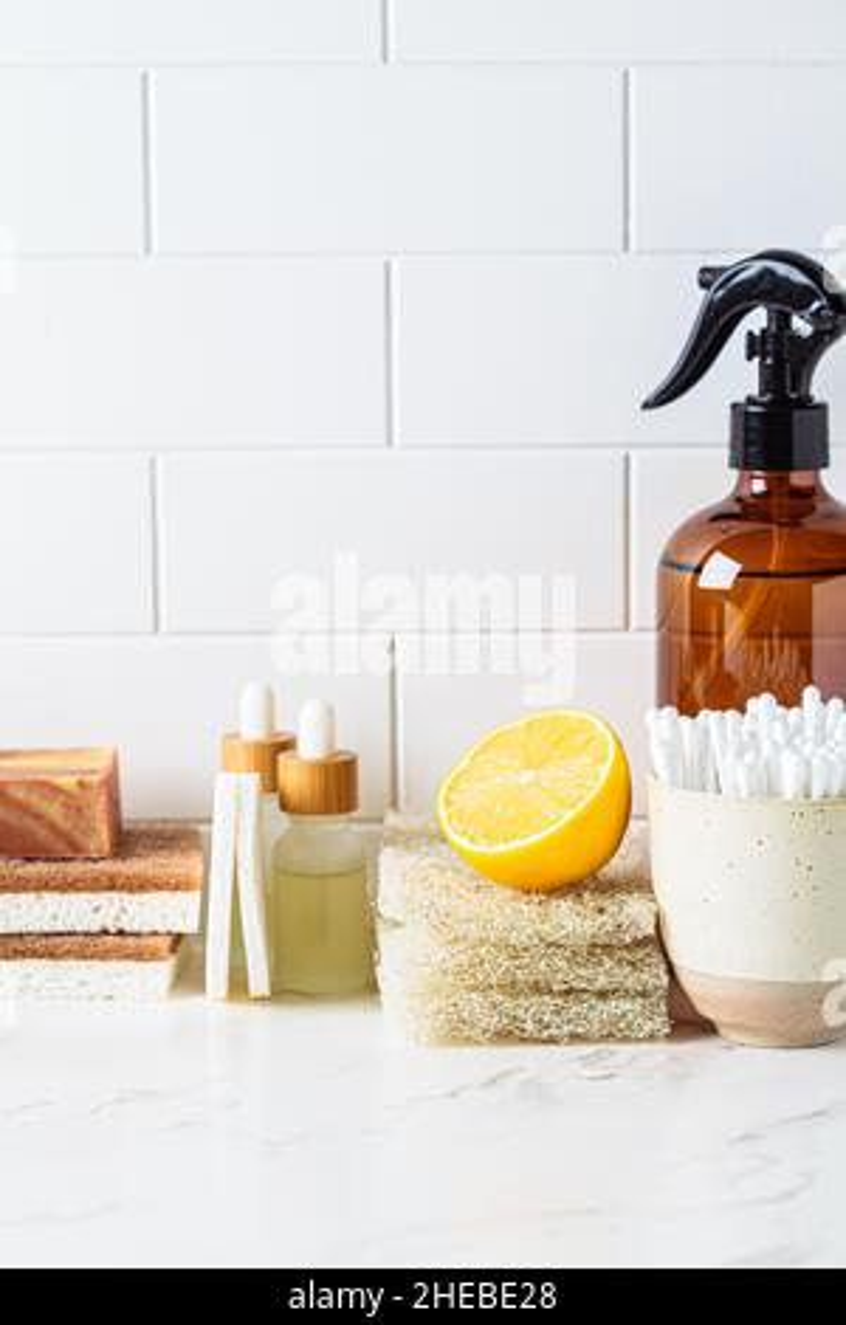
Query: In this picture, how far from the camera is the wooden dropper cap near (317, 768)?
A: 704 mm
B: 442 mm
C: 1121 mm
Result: C
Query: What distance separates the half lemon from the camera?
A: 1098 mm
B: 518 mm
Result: A
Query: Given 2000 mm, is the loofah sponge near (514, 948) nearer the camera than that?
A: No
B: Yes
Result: B
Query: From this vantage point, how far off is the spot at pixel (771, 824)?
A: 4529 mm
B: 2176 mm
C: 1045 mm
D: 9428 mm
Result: C
